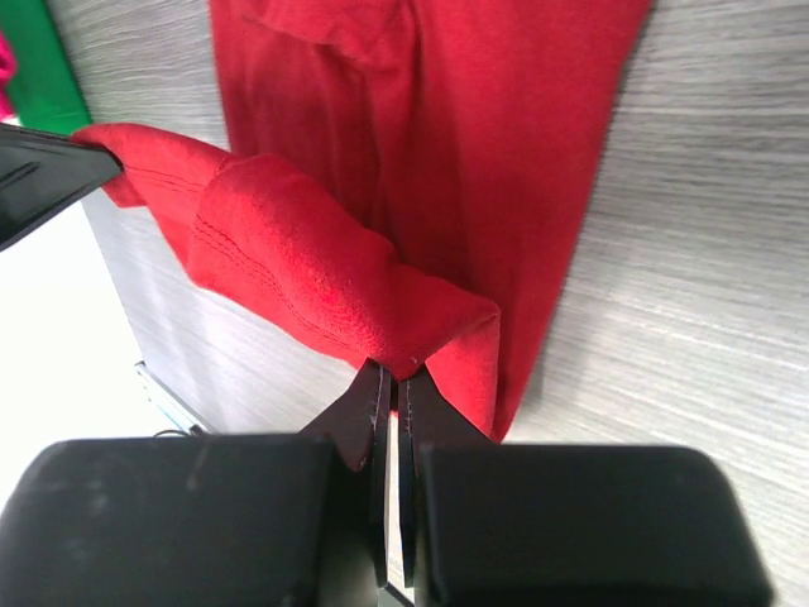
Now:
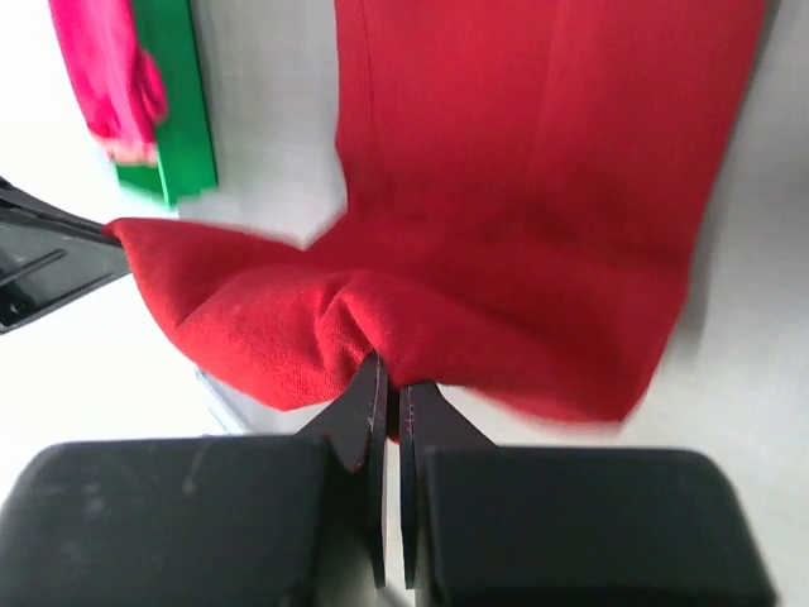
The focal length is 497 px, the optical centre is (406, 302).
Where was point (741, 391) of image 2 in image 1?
[636, 275]
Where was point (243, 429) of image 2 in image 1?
[190, 421]
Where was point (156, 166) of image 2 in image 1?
hidden
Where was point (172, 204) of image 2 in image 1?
hidden
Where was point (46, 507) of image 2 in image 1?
on the gripper
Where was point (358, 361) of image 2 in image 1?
moved
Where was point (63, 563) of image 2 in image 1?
on the gripper
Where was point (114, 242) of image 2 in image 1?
moved
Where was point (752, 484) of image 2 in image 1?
[662, 379]
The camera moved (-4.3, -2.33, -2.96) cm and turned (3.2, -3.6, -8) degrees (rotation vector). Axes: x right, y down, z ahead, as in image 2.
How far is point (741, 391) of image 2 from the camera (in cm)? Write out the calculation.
Same point in image 1: (636, 275)
Lens distortion: small
Without the rotation = (636, 275) rotated by (-3.2, 3.6, 8) degrees = (675, 338)
Disparity in x = 675 - 741 = -66 px
Pixels from centre = 675 - 406 = 269 px
Depth = (focal length * move right - pixels from centre * move ahead) / disparity = (497 * (-4.3) - 269 * (-2.96)) / (-66) = (-2137.1 - (-796.24)) / (-66) = -1340.86 / (-66) = 20.3 cm
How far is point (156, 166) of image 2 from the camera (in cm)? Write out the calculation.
Same point in image 1: hidden, so can't triangulate
Estimated depth: about 67.3 cm
